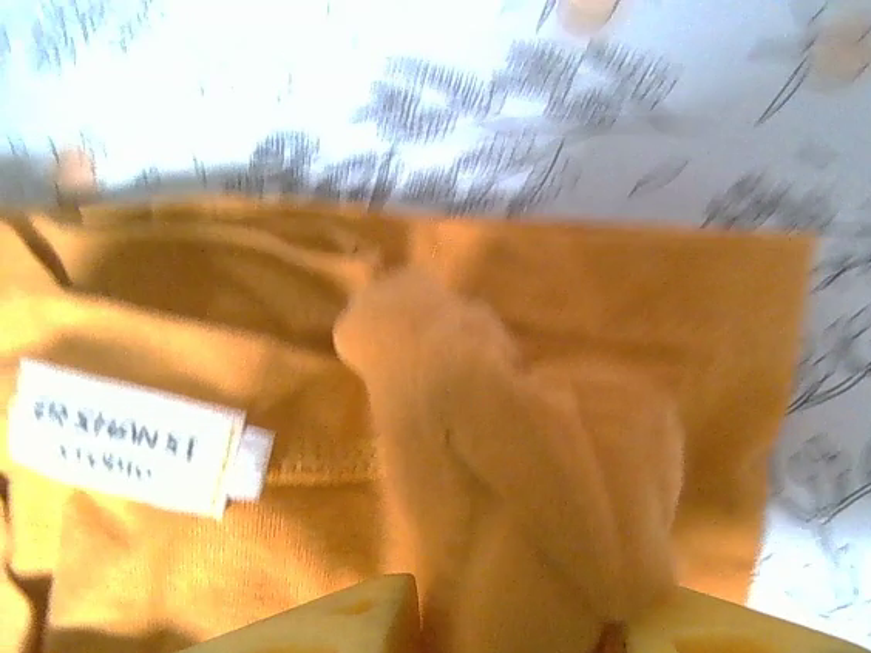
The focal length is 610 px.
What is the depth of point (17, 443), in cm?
10.4
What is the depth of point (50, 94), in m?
0.157
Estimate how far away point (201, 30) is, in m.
0.144
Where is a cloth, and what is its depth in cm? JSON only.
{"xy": [207, 300], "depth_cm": 12.9}
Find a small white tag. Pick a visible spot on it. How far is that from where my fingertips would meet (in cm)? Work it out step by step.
Where the fingertips would meet: at (506, 599), depth ≈ 9.3 cm
Small white tag: at (94, 433), depth ≈ 10.5 cm
Forward = object depth − fingertip depth = 10.5 − 9.3 = 1.2 cm
Right of the fingertips ≈ -7.2 cm
Down from the fingertips ≈ -2.5 cm
Straight-line distance = √(forward² + right² + down²) = √(1.2² + (-7.2)² + (-2.5)²) = 7.7 cm
